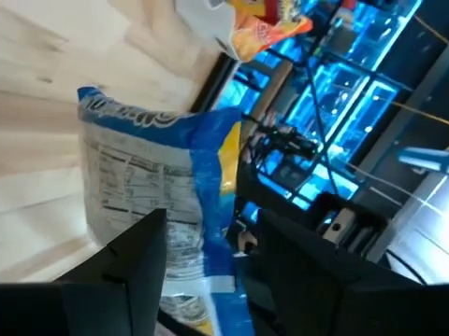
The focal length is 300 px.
**Question:** How far is the propped orange packet @ column 254, row 35 beyond where the jaws currently end, along the gripper axis in centimeters? Digits only.
**Answer:** 32.1

**Question:** Looking at the image, how far left or right of the fingertips is the propped orange packet @ column 254, row 35 in centimeters?
**Answer:** right: 7.8

**Question:** how far up or down should you move the gripper, in its own frame, to line up on the propped orange packet @ column 254, row 35 in centimeters?
**Answer:** up: 8.7

